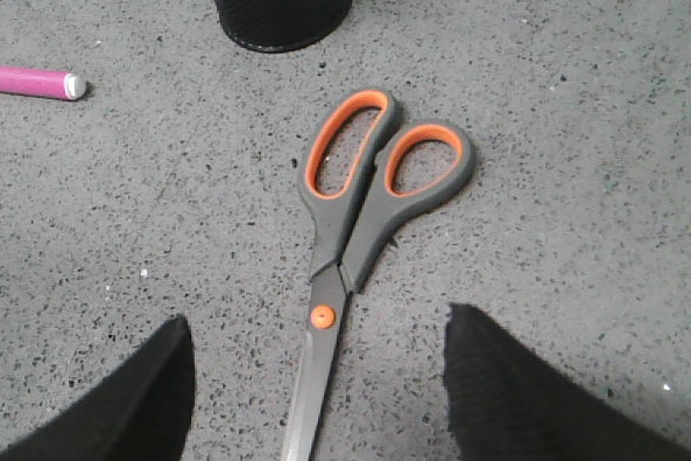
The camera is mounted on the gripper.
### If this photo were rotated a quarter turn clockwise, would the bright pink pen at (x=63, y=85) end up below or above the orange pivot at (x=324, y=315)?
above

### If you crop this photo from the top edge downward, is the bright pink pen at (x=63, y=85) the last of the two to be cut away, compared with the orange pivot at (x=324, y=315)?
no

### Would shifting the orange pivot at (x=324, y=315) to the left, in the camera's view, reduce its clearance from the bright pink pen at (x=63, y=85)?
yes

